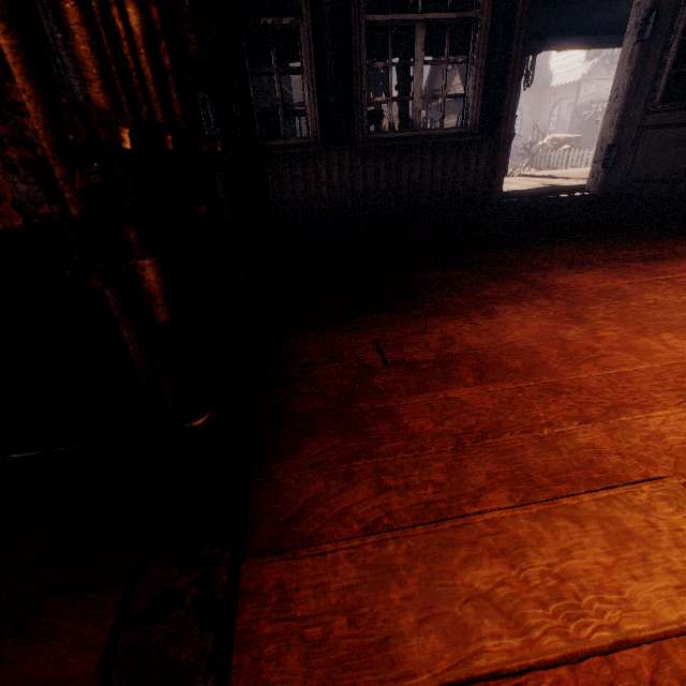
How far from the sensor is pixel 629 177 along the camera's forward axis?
464cm

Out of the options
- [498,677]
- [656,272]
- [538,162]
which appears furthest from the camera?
[538,162]

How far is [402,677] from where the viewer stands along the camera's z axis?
579 mm

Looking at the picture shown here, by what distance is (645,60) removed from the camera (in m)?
4.19

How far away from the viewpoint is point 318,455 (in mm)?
1042

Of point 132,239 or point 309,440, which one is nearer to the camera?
point 132,239

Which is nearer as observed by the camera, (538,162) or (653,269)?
(653,269)

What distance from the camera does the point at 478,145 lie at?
4469mm

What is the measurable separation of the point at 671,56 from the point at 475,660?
20.6ft

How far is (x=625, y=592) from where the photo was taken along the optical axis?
662 mm

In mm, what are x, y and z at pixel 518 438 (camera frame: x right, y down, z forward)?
(536, 293, 1049)

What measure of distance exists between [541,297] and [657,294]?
2.00ft

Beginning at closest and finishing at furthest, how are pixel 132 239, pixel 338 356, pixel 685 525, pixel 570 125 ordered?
1. pixel 132 239
2. pixel 685 525
3. pixel 338 356
4. pixel 570 125

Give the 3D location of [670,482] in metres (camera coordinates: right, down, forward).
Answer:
(0.82, 0.35, 0.86)

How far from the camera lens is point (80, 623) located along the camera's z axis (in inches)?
26.8

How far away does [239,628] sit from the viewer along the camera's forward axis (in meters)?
0.66

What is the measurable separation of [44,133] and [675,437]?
155cm

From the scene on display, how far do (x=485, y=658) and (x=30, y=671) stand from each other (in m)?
0.81

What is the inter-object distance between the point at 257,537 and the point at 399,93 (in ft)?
28.6

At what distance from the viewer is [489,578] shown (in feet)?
2.30

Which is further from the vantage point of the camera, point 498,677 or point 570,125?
point 570,125

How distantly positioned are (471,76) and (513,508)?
501 cm

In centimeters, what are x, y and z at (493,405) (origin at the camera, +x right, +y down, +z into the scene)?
(52, 22, 119)
